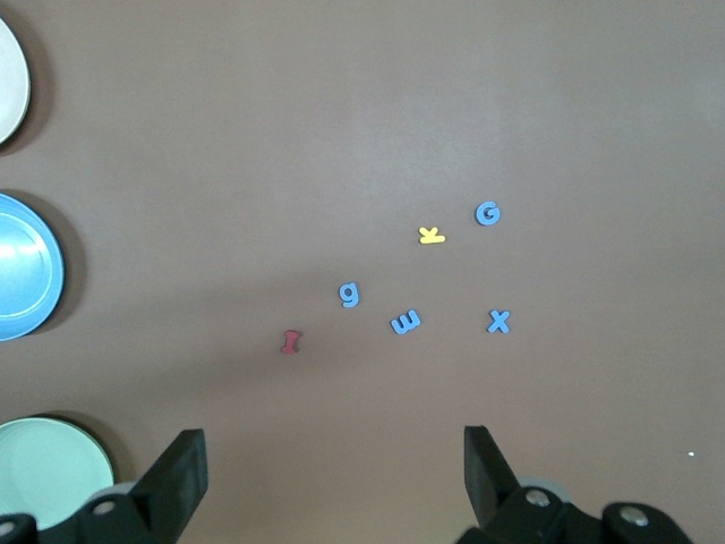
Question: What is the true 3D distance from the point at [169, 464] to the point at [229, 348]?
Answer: 0.510 metres

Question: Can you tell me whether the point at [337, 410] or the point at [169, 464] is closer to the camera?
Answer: the point at [169, 464]

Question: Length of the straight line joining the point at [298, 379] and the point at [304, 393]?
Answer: 0.023 metres

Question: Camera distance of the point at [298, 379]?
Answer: 0.623 metres

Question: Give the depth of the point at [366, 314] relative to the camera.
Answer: 0.612 metres

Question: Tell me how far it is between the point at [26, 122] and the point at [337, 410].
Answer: 0.563 metres

